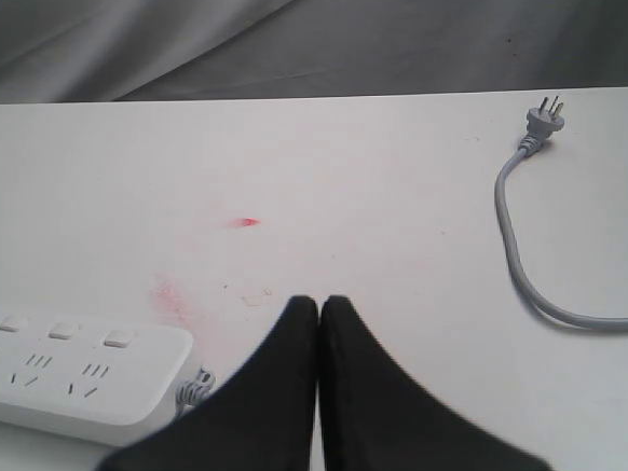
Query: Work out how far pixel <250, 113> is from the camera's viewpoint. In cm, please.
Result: 69.4 centimeters
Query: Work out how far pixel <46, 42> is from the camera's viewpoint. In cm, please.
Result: 130.1 centimeters
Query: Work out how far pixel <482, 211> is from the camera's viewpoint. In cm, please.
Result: 45.6 centimeters
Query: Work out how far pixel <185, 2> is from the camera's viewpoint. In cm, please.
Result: 119.0 centimeters
